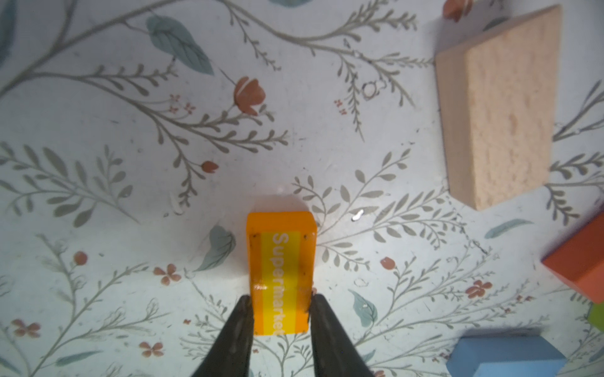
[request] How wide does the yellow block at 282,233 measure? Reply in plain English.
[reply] The physical width of the yellow block at 282,233 comes out to 2.6 cm.
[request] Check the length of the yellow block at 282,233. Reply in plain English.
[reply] The real-world length of the yellow block at 282,233 comes to approximately 5.6 cm.
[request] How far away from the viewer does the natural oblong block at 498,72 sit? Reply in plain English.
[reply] In camera coordinates, the natural oblong block at 498,72 has a depth of 6.8 cm.
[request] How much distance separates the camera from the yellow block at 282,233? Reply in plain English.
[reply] The camera sees the yellow block at 282,233 at a depth of 8.2 cm.
